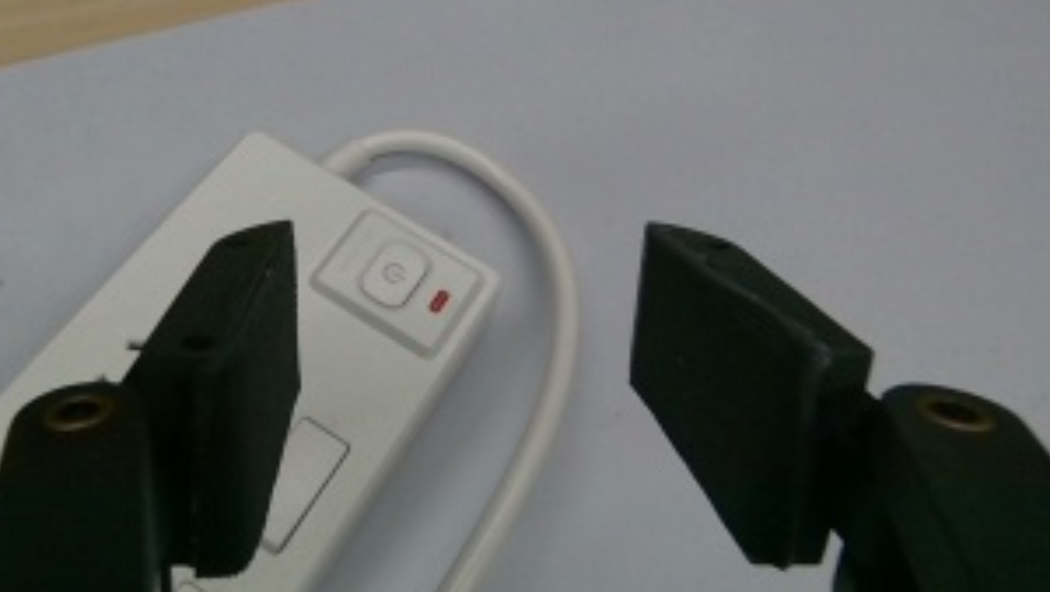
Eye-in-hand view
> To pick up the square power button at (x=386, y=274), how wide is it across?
37 millimetres
